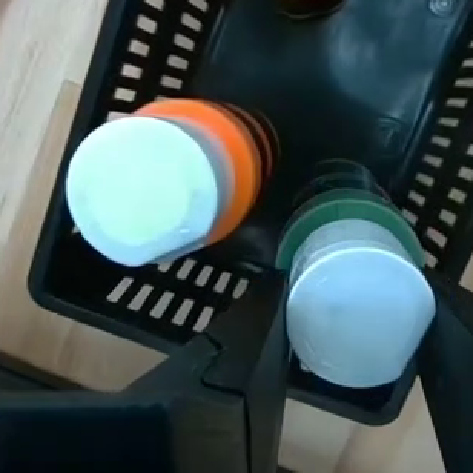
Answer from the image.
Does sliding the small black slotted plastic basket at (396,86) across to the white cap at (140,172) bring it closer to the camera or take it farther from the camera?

closer

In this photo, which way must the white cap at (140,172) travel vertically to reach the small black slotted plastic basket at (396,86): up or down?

up

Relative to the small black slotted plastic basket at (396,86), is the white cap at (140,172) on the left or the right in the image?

left

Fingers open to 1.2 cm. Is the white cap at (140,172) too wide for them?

yes

